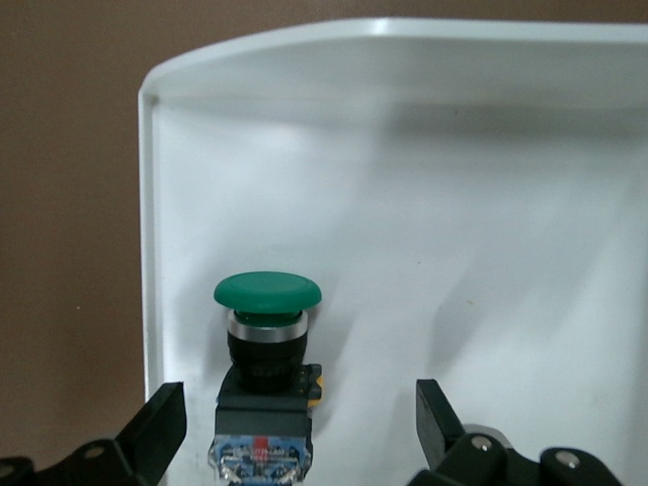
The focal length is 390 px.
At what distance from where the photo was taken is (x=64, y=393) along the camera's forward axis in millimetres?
249

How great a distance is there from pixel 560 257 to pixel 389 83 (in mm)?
108

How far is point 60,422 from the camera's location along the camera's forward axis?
0.251 metres

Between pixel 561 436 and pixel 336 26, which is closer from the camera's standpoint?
pixel 336 26

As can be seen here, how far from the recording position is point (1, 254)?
23.8 centimetres

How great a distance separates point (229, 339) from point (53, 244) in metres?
0.167

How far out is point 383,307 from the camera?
174mm

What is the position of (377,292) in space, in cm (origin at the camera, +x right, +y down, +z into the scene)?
(2.2, 2.1, 17.3)

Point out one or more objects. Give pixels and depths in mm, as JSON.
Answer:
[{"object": "green button", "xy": [266, 326], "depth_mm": 137}]

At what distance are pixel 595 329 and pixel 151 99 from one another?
0.218 metres

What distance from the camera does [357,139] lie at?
165mm

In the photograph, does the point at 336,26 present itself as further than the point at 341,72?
No

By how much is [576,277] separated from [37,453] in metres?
0.334

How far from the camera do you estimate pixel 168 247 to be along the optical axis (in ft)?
0.551

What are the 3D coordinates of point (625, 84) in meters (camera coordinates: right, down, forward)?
(0.106, -0.057, 0.138)

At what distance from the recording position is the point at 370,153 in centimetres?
16.6

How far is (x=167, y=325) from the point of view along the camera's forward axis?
17.1 cm

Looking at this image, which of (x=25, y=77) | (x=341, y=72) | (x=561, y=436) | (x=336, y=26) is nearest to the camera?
(x=336, y=26)
